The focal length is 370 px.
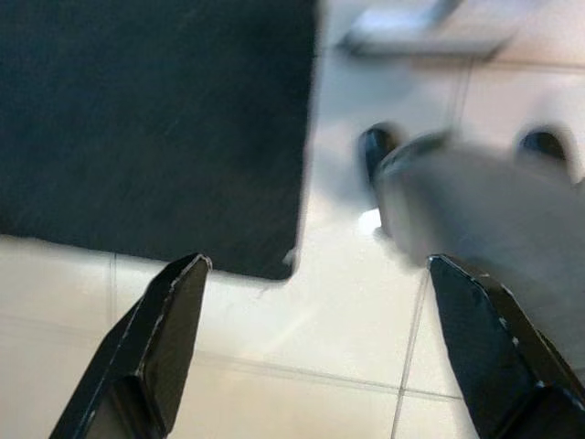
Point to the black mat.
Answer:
(155, 118)

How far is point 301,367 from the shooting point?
674 mm

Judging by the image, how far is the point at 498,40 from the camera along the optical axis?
539 millimetres

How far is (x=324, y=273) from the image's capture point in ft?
2.063

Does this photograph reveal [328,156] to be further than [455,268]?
Yes

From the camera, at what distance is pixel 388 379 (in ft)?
2.164

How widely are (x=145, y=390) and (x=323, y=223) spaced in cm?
54.6

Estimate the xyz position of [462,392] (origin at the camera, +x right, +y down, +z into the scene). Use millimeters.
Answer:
(42, 44, 90)

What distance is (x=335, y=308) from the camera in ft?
2.107

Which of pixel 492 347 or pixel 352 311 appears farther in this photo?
pixel 352 311

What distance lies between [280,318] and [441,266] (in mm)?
577

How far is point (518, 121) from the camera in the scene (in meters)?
0.556

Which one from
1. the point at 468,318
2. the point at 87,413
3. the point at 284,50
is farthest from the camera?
the point at 284,50

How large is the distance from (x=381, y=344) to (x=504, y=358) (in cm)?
61.6

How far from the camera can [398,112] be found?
0.569 m

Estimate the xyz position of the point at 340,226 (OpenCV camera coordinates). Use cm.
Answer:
(7.5, 1.7, 60.8)

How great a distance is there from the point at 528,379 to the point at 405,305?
1.939 feet

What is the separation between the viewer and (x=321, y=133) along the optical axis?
0.583 metres
